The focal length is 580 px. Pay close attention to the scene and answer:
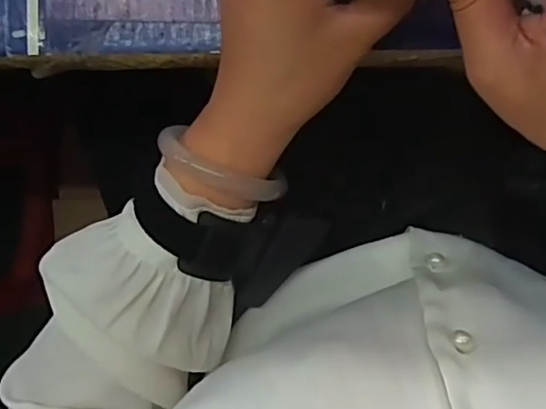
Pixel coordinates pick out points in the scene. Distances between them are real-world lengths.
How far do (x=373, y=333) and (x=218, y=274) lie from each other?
0.292 feet

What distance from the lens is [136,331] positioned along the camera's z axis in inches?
11.51

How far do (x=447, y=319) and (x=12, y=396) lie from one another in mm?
233

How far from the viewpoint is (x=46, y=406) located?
30.4 centimetres

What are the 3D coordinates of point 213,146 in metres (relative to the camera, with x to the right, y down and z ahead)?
(-0.029, -0.028, 0.278)

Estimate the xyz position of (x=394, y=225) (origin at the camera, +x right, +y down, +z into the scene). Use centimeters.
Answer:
(7.1, 1.2, 34.4)

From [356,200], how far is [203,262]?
9.7cm

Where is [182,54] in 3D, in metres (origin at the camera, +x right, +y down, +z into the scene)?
(-0.050, -0.082, 0.313)

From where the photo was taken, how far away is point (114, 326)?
0.947 feet

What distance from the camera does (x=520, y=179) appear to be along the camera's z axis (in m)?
0.296

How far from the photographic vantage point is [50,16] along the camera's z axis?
0.318 m

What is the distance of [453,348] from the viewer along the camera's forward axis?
235 millimetres

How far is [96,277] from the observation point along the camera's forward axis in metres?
0.289

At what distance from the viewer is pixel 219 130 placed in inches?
10.83

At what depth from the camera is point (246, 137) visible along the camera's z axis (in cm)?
27.2
